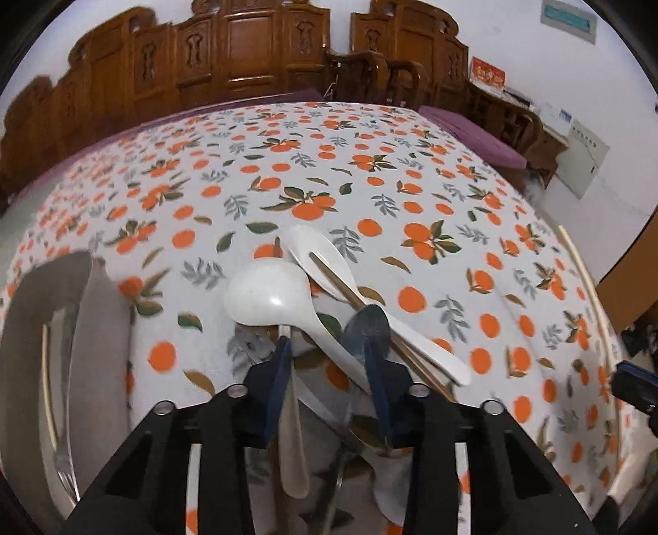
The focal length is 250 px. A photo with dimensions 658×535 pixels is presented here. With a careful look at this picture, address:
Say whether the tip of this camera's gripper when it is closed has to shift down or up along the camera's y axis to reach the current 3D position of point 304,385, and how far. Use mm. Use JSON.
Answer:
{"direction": "down", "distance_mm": 23}

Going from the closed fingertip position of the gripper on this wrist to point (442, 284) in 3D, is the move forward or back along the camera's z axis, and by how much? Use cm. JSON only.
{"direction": "forward", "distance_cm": 5.1}

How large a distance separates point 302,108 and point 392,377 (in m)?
0.507

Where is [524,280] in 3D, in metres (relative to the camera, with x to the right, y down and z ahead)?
(0.192, 0.000, 0.194)

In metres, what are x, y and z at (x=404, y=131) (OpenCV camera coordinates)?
(0.135, -0.265, 0.382)

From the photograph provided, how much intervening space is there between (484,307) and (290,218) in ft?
0.575

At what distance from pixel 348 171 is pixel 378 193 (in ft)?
0.161

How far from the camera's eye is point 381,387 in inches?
3.26

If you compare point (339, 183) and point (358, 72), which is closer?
point (339, 183)

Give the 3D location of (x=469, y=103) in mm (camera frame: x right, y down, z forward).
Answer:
(775, -977, 980)

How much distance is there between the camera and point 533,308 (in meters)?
0.176

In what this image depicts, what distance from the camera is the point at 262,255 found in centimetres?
18.2

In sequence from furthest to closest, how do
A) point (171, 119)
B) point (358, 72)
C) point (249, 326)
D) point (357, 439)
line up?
point (171, 119) → point (358, 72) → point (249, 326) → point (357, 439)

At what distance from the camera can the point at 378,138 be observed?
1.120ft

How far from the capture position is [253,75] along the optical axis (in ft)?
2.551

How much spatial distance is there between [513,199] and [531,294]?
193 millimetres

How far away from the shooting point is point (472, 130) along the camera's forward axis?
80.1 centimetres

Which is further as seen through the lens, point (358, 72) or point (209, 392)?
point (358, 72)

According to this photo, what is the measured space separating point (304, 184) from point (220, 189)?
3.42 inches

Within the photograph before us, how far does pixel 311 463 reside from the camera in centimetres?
10.5

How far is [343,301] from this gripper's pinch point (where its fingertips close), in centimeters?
4.1

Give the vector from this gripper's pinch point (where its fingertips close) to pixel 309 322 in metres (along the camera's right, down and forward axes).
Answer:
(-0.011, -0.011, 0.009)

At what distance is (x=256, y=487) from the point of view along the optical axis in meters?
0.093

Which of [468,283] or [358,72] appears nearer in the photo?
[468,283]

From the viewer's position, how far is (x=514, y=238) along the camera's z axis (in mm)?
233

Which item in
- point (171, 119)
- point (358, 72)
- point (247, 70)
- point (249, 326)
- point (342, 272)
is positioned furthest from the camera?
point (247, 70)

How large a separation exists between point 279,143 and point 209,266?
0.217 m
